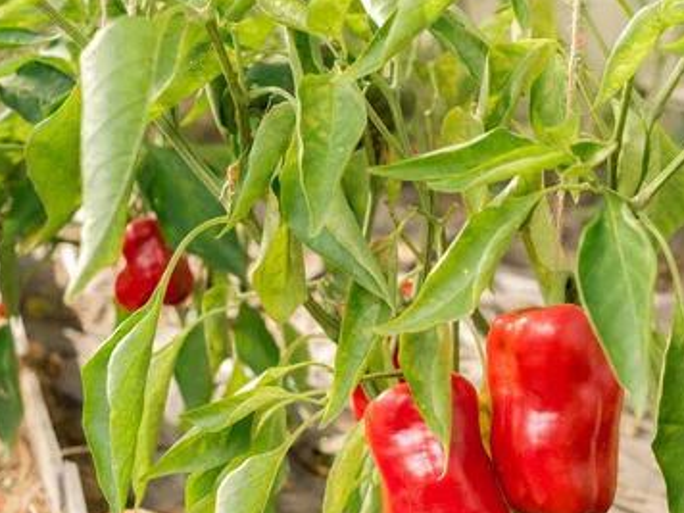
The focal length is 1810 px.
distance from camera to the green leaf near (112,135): 74.2 cm
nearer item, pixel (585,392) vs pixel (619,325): pixel (619,325)
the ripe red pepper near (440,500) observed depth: 93.7 cm
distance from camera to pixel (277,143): 84.9 cm
